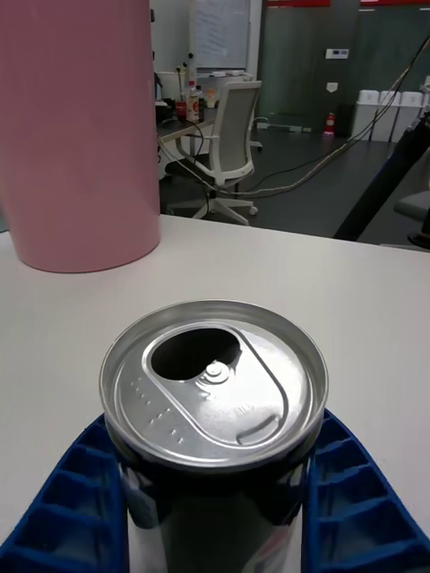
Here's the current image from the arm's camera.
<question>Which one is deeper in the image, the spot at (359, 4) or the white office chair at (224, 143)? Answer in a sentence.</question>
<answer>Between the spot at (359, 4) and the white office chair at (224, 143), the one that lies farther from the camera is the spot at (359, 4).</answer>
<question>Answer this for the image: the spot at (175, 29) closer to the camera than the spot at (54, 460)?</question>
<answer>No</answer>
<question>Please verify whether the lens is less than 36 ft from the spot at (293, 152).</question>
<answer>Yes</answer>
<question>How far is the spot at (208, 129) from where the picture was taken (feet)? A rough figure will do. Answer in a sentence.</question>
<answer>In camera coordinates, the spot at (208, 129) has a depth of 7 ft.</answer>
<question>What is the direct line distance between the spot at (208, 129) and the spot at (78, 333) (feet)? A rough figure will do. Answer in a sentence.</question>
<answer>The spot at (208, 129) and the spot at (78, 333) sit about 7 ft from each other.</answer>
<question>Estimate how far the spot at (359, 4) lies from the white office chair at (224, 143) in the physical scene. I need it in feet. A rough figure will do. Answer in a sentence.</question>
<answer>The vector from the white office chair at (224, 143) to the spot at (359, 4) has a length of 17 ft.</answer>
